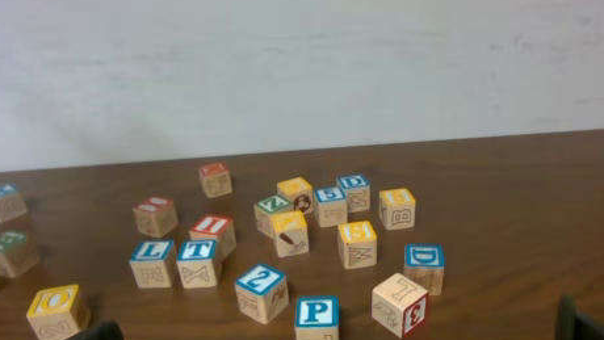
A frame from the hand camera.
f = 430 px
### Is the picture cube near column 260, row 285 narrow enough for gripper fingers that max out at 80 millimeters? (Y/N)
Y

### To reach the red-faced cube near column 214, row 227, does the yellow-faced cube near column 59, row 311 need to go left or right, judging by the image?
Right

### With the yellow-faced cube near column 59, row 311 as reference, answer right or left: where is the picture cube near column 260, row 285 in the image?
Right

